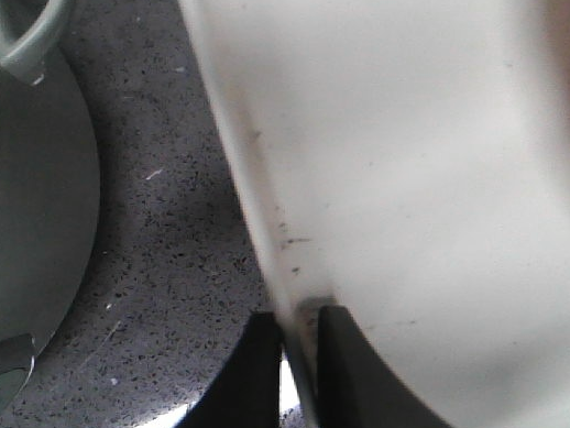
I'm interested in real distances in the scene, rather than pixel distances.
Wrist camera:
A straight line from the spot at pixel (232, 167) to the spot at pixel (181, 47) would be 0.186 meters long.
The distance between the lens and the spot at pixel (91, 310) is 0.285 meters.
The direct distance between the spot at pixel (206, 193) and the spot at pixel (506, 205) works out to 0.186 meters.
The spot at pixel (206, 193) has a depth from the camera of 0.292 meters.
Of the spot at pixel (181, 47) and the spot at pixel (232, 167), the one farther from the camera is the spot at pixel (181, 47).
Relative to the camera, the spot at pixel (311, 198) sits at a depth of 0.130 meters.
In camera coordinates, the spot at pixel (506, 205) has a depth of 0.134 meters.
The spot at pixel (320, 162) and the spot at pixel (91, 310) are 0.199 meters apart.
